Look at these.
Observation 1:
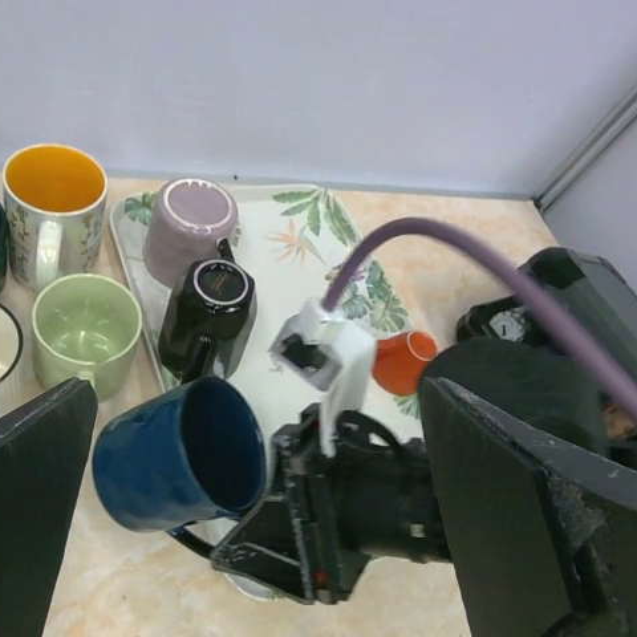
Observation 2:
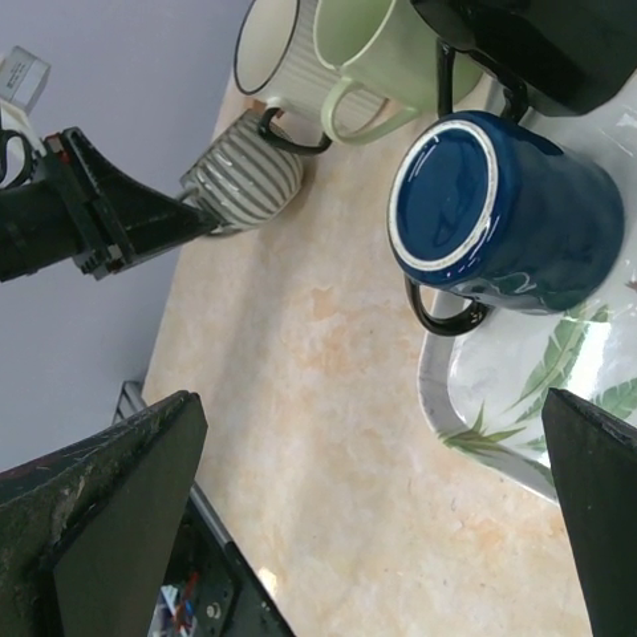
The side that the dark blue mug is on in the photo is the right.
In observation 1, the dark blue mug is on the left.
